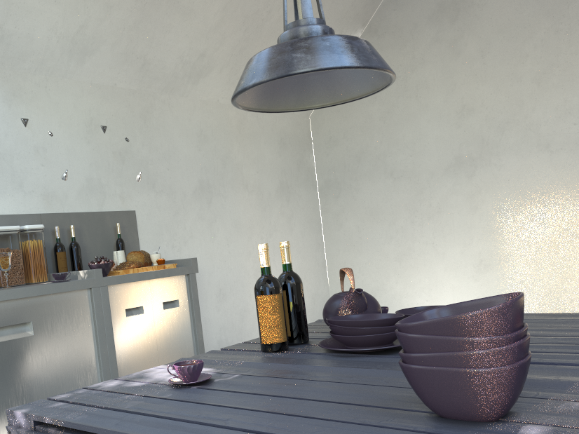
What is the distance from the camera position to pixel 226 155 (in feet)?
17.0

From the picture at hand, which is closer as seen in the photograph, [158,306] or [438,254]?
[158,306]

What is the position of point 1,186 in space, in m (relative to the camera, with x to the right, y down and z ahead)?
(-1.71, -0.19, 3.50)

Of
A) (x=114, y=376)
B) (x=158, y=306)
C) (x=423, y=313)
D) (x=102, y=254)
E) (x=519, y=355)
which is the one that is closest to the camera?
(x=519, y=355)

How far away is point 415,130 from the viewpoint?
565 centimetres

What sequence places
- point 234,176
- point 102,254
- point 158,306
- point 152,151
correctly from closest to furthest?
1. point 158,306
2. point 102,254
3. point 152,151
4. point 234,176

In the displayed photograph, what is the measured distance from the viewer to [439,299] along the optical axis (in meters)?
5.56

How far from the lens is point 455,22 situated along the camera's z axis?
17.8 feet

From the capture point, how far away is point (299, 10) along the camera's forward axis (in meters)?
1.66

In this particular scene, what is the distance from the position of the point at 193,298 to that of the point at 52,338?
1049mm

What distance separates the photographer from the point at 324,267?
6.19 m

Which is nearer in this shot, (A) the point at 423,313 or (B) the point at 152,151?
(A) the point at 423,313

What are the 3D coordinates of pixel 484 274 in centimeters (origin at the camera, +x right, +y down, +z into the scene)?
(161, 49, 533)

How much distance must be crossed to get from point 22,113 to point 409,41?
346 centimetres

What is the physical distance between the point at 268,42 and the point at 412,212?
195 cm

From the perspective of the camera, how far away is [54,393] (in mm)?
3015

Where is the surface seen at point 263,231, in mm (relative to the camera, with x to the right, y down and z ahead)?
(-239, 126, 5470)

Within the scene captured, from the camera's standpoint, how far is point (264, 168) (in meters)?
5.60

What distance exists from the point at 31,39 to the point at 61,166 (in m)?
0.78

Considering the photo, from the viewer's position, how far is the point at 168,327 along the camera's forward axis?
3712 millimetres

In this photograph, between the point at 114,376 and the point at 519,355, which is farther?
the point at 114,376

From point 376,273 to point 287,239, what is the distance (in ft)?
3.00

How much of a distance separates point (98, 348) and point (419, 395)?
2537mm
